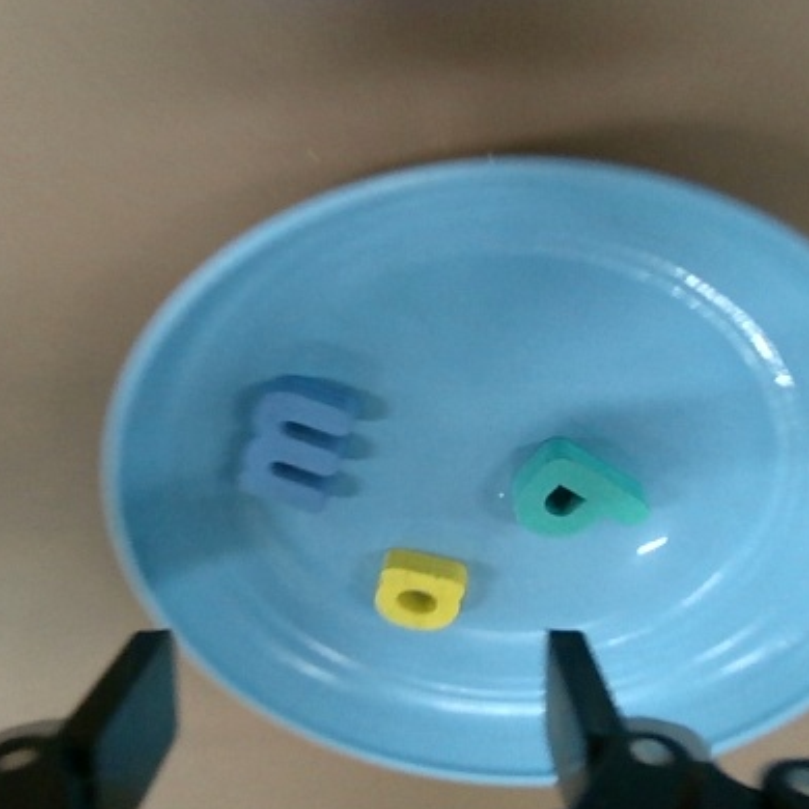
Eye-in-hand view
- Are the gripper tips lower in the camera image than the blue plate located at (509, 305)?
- yes
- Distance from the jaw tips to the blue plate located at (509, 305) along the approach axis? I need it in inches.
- 1.0 inches
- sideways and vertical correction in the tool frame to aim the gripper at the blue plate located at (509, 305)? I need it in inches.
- right 1.3 inches, up 2.8 inches
